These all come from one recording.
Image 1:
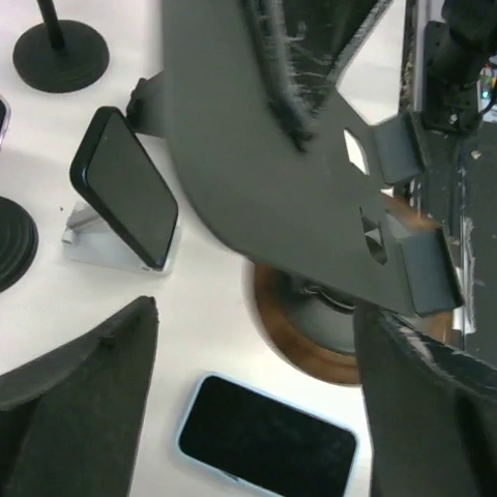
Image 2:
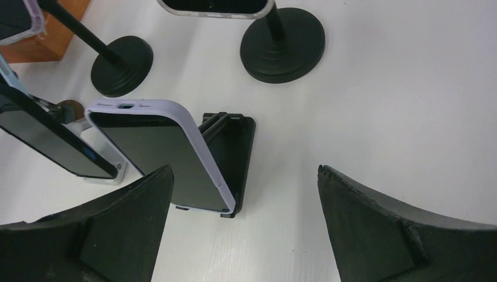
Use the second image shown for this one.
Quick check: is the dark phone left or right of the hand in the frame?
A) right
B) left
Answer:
B) left
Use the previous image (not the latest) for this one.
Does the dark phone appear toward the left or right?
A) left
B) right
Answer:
A) left
